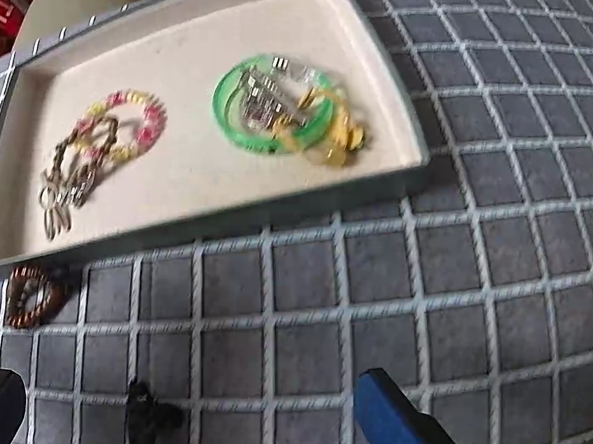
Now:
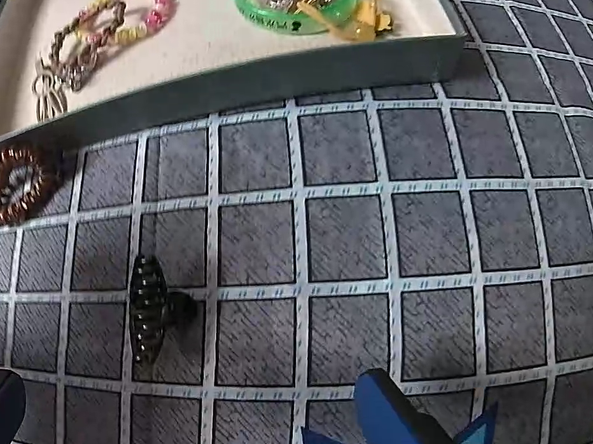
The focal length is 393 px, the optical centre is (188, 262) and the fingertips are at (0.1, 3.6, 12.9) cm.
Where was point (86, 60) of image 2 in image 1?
[85, 178]
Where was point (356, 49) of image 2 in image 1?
[322, 189]
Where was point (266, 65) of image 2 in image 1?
[239, 208]
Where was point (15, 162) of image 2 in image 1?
[28, 277]
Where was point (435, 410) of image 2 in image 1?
out of view
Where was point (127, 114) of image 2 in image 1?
[122, 242]
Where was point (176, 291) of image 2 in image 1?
[165, 402]
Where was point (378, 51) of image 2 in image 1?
[345, 186]
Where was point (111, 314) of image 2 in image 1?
[114, 415]
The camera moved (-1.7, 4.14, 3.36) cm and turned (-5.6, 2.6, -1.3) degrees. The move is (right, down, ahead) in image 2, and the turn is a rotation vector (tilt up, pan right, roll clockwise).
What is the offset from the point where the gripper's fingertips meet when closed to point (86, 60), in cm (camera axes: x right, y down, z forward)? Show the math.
Same point in image 1: (85, 178)
Lens distortion: too large to triangulate
Depth by eye: about 21.6 cm
Right of the camera: about -6.3 cm
Down from the camera: about -12.7 cm
From the fingertips = (right, down, depth) - fingertips = (-6.3, -12.7, 21.6) - (0.1, 3.6, 12.9) = (-6.4, -16.3, 8.7) cm
Between the fingers? no
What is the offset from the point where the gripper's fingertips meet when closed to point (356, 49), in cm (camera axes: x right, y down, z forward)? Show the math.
Same point in image 1: (322, 189)
Lens distortion: too large to triangulate
Depth by eye: about 13.8 cm
Right of the camera: about 7.2 cm
Down from the camera: about -9.1 cm
From the fingertips = (right, down, depth) - fingertips = (7.2, -9.1, 13.8) - (0.1, 3.6, 12.9) = (7.1, -12.7, 0.9) cm
Between the fingers? no
